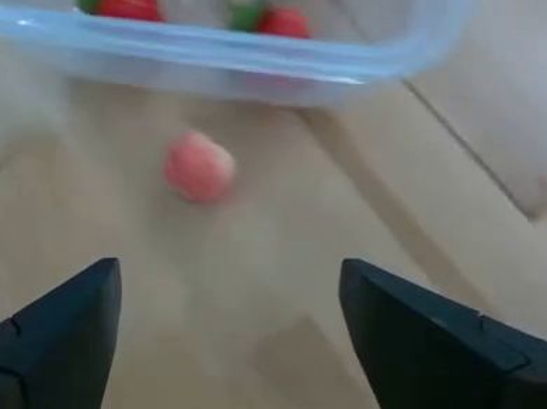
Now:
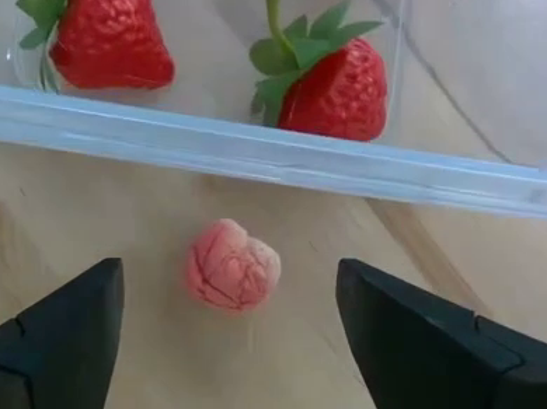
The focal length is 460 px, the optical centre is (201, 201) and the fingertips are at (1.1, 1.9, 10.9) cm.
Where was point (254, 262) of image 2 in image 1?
[216, 160]
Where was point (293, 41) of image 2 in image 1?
[244, 9]
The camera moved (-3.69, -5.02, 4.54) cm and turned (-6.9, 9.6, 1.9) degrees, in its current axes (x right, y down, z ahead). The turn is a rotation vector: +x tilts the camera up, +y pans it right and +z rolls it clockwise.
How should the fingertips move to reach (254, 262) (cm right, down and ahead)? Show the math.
Match in image 1: (216, 160)
Lens distortion: small
Corrected for the turn = (216, 160) rotated by (6.9, -9.6, -1.9) degrees = (136, 103)
Disparity in y = 103 - 262 = -159 px
Pixels from centre = 103 - 201 = -98 px
Depth = (focal length * move down - pixels from centre * move ahead) / disparity = (460 * (-5.02) - (-98) * 4.54) / (-159) = (-2309.2 - (-444.92)) / (-159) = -1864.28 / (-159) = 11.7 cm
Right of the camera = (x - centre x) * depth / focal length = (254 - 201) * 11.7 / 460 = 1.3 cm
Down from the camera = (y - centre y) * depth / focal length = (262 - 201) * 11.7 / 460 = 1.6 cm
From the fingertips = (right, down, depth) - fingertips = (1.3, 1.6, 11.7) - (1.1, 1.9, 10.9) = (0.2, -0.3, 0.8) cm
Between the fingers? maybe
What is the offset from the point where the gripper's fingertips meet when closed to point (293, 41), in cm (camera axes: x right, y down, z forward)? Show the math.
Match in image 1: (244, 9)
Lens distortion: small
Corrected for the turn = (244, 9) rotated by (6.9, -9.6, -1.9) degrees = (159, -60)
Disparity in x = 159 - 293 = -134 px
Pixels from centre = 159 - 201 = -42 px
Depth = (focal length * move right - pixels from centre * move ahead) / disparity = (460 * (-3.69) - (-42) * 4.54) / (-134) = (-1697.4 - (-190.68)) / (-134) = -1506.72 / (-134) = 11.2 cm
Right of the camera = (x - centre x) * depth / focal length = (293 - 201) * 11.2 / 460 = 2.2 cm
Down from the camera = (y - centre y) * depth / focal length = (41 - 201) * 11.2 / 460 = -3.9 cm
From the fingertips = (right, down, depth) - fingertips = (2.2, -3.9, 11.2) - (1.1, 1.9, 10.9) = (1.1, -5.8, 0.3) cm
Between the fingers? no
